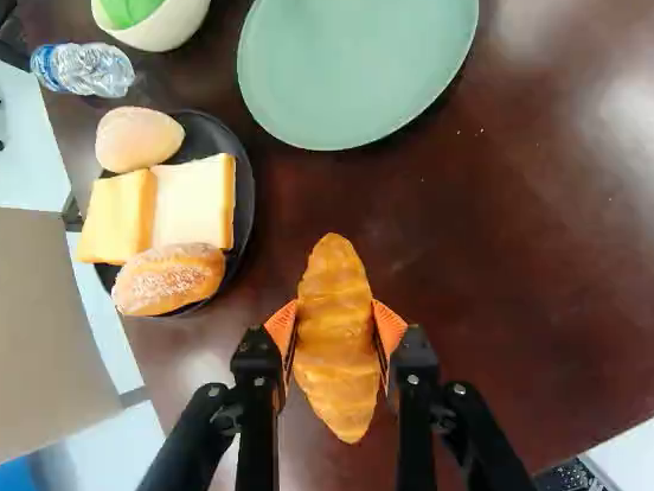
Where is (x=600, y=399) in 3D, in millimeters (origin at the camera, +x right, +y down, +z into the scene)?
(214, 120, 203)

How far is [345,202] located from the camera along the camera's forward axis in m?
0.296

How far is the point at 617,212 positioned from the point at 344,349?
0.808ft

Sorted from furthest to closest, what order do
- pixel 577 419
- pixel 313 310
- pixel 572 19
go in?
1. pixel 572 19
2. pixel 577 419
3. pixel 313 310

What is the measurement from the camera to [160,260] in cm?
27.9

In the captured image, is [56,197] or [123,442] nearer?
[123,442]

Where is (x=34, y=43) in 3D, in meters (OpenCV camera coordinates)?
(-0.533, -0.369, 0.532)

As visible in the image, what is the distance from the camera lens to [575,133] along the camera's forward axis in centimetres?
23.9

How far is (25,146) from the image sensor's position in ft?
5.837

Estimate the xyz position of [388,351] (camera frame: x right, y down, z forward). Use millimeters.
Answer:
(31, 54, 141)

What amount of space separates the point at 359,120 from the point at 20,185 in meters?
2.392

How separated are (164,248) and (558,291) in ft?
1.186

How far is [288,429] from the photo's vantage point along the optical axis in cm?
27.6

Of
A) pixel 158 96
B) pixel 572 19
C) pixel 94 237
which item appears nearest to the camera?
pixel 572 19

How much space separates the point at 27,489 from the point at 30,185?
161.8 centimetres

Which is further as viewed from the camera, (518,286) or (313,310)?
(518,286)

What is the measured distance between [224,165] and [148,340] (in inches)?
9.27

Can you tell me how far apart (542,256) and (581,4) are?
231 millimetres

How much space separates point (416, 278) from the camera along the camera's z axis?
0.262m

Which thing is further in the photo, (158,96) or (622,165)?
(158,96)

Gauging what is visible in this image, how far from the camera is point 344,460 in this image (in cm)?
25.4

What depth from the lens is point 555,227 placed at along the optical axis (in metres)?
0.233

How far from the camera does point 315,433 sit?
26.7cm
